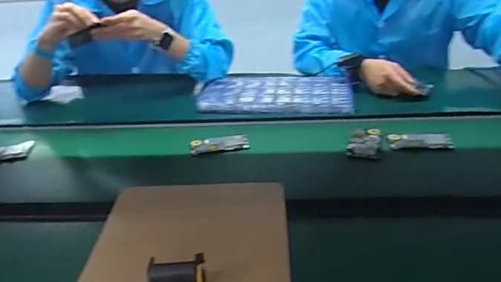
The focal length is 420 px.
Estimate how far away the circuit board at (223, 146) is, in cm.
94.7
